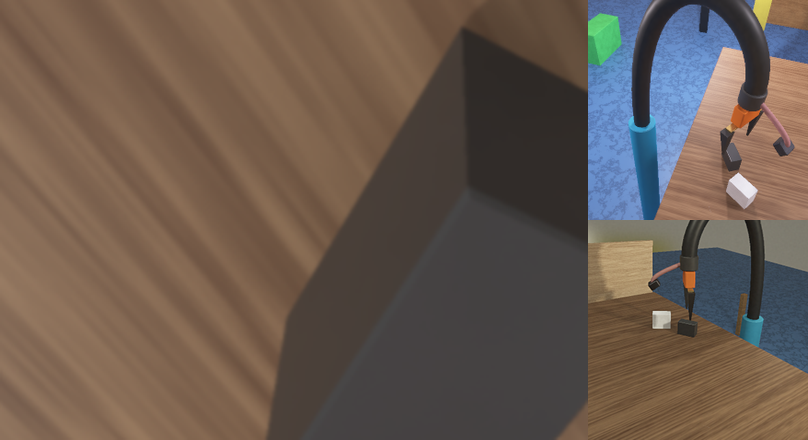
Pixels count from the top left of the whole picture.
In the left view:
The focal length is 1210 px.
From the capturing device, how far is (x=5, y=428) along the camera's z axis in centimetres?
25.3

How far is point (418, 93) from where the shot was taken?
7.97 inches

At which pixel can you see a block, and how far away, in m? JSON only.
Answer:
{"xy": [463, 311], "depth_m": 0.162}

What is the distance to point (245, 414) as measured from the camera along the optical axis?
24.5 cm

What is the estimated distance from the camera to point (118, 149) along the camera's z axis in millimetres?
214

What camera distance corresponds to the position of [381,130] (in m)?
0.207

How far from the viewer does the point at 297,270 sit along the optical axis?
0.736ft
